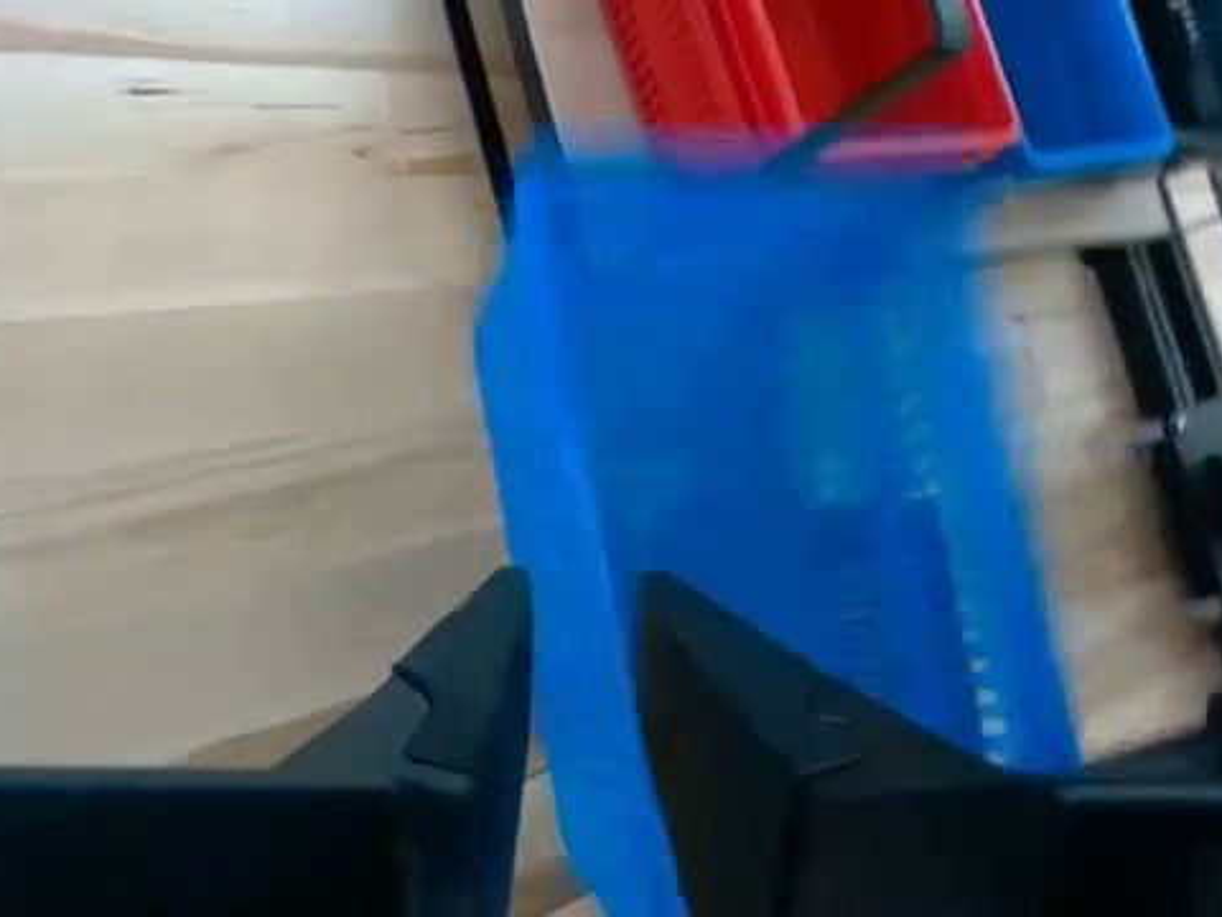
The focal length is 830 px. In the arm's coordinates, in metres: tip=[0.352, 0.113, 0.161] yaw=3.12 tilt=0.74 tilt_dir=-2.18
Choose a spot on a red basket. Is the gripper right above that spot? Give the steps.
Red basket: at (744, 64)
Spot straight below the gripper: (303, 649)
Offset right in the image: about 0.095 m
Offset up in the image: about 0.168 m
Image right, in the arm's axes = (cos(yaw), sin(yaw)) = (cos(3.12), sin(3.12)) = (-1.000, 0.022)
Image up, in the arm's axes = (-sin(yaw), cos(yaw)) = (-0.022, -1.000)
Move = offset right * image right + offset up * image up = 0.095 * (-1.000, 0.022) + 0.168 * (-0.022, -1.000) = (-0.099, -0.166) m
Target = tip + move = (0.352, 0.113) + (-0.099, -0.166) = (0.253, -0.053) m
Length of the move = sqrt((-0.099)^2 + (-0.166)^2) = 0.193 m
Lined up (within 0.02 m)? 0.193 >= 0.02, so no
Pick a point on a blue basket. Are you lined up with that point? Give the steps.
Blue basket: at (1078, 72)
Spot straight below the gripper: (303, 649)
Offset right in the image: about 0.309 m
Offset up in the image: about 0.255 m
Image right, in the arm's axes = (cos(yaw), sin(yaw)) = (cos(3.12), sin(3.12)) = (-1.000, 0.022)
Image up, in the arm's axes = (-sin(yaw), cos(yaw)) = (-0.022, -1.000)
Move = offset right * image right + offset up * image up = 0.309 * (-1.000, 0.022) + 0.255 * (-0.022, -1.000) = (-0.315, -0.248) m
Target = tip + move = (0.352, 0.113) + (-0.315, -0.248) = (0.037, -0.135) m
Length of the move = sqrt((-0.315)^2 + (-0.248)^2) = 0.401 m
Lined up (within 0.02 m)? 0.401 >= 0.02, so no
